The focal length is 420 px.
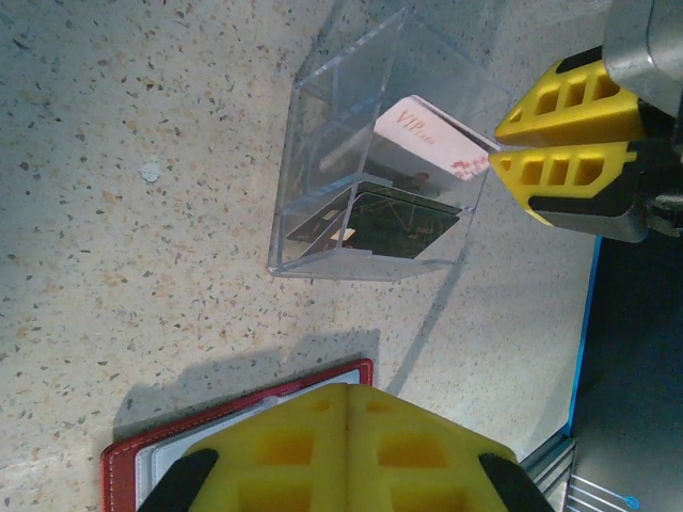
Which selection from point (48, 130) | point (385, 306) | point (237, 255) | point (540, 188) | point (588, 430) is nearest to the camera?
point (48, 130)

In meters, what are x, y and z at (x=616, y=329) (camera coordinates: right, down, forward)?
(0.431, 0.116, 0.646)

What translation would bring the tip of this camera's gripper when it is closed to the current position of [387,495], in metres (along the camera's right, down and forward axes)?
(0.005, -0.001, -0.036)

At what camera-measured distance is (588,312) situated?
65.4 cm

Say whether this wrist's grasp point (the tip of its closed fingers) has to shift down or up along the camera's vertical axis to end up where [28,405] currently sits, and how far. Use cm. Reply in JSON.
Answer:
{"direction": "down", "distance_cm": 1.8}

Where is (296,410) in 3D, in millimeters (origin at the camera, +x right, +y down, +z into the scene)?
(-8, 29, 77)

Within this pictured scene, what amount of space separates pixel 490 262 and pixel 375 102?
0.253 metres

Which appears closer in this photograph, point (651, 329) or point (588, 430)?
point (651, 329)

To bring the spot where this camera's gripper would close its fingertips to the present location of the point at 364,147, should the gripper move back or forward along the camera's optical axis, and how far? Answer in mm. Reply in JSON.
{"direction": "forward", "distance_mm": 81}

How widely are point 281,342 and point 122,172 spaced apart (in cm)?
11.3

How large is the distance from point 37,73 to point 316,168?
108mm

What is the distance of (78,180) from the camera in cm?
14.6

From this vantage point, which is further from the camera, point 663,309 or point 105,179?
point 663,309

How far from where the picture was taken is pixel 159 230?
16.8 cm

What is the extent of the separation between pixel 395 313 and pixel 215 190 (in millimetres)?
156

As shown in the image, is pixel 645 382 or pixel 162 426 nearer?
pixel 162 426

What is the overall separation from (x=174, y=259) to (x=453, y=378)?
27.0 centimetres

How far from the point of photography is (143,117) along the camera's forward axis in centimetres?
15.8

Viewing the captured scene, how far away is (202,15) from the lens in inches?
6.61

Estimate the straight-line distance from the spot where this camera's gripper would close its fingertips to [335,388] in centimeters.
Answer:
1.0

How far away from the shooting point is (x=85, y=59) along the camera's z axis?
142 millimetres

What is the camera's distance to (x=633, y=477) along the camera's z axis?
0.633 metres

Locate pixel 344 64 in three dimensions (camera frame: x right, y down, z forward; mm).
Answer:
(1, -90, 194)

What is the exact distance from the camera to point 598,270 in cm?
66.0

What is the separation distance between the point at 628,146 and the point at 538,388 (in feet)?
1.540

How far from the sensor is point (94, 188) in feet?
0.490

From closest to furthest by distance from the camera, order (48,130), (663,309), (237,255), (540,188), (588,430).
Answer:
(48,130) < (540,188) < (237,255) < (663,309) < (588,430)
